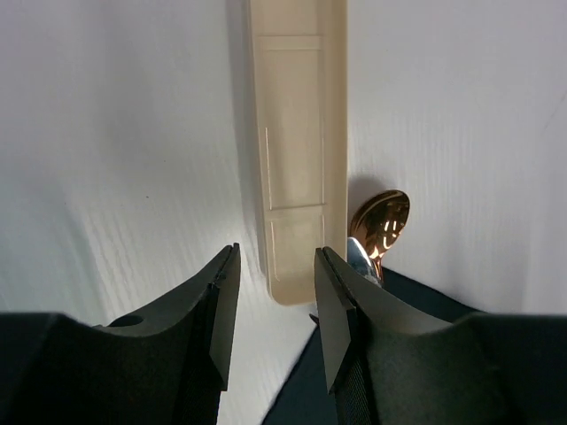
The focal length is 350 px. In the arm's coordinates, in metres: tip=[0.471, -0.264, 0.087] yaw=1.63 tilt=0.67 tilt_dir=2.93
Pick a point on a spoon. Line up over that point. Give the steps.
Spoon: pixel (378, 221)
Where the gripper would land: (255, 219)
Gap right in the image ~ 0.074 m
Gap up in the image ~ -0.001 m
Image right, in the arm's axes = (cos(yaw), sin(yaw)) = (cos(1.63), sin(1.63)) = (-0.059, 0.998)
Image up, in the arm's axes = (-sin(yaw), cos(yaw)) = (-0.998, -0.059)
Move = gap right * image right + gap up * image up = 0.074 * (-0.059, 0.998) + (-0.001) * (-0.998, -0.059) = (-0.003, 0.074) m
Target = tip + move = (0.471, -0.264) + (-0.003, 0.074) = (0.468, -0.190) m
Length of the move = sqrt((-0.003)**2 + 0.074**2) = 0.074 m
Lined up to begin with (within 0.02 m)? 0.074 >= 0.02, so no
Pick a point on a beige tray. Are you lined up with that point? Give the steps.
Beige tray: pixel (298, 34)
Where the gripper would land: (255, 219)
Gap right in the image ~ 0.024 m
Gap up in the image ~ 0.104 m
Image right, in the arm's axes = (cos(yaw), sin(yaw)) = (cos(1.63), sin(1.63)) = (-0.059, 0.998)
Image up, in the arm's axes = (-sin(yaw), cos(yaw)) = (-0.998, -0.059)
Move = gap right * image right + gap up * image up = 0.024 * (-0.059, 0.998) + 0.104 * (-0.998, -0.059) = (-0.105, 0.018) m
Target = tip + move = (0.471, -0.264) + (-0.105, 0.018) = (0.366, -0.246) m
Length of the move = sqrt((-0.105)**2 + 0.018**2) = 0.107 m
Lined up (within 0.02 m)? 0.107 >= 0.02, so no
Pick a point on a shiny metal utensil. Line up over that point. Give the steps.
Shiny metal utensil: pixel (359, 260)
Where the gripper would land: (255, 219)
Gap right in the image ~ 0.067 m
Gap up in the image ~ -0.030 m
Image right, in the arm's axes = (cos(yaw), sin(yaw)) = (cos(1.63), sin(1.63)) = (-0.059, 0.998)
Image up, in the arm's axes = (-sin(yaw), cos(yaw)) = (-0.998, -0.059)
Move = gap right * image right + gap up * image up = 0.067 * (-0.059, 0.998) + (-0.030) * (-0.998, -0.059) = (0.026, 0.069) m
Target = tip + move = (0.471, -0.264) + (0.026, 0.069) = (0.497, -0.195) m
Length of the move = sqrt(0.026**2 + 0.069**2) = 0.074 m
Lined up to begin with (within 0.02 m)? 0.074 >= 0.02, so no
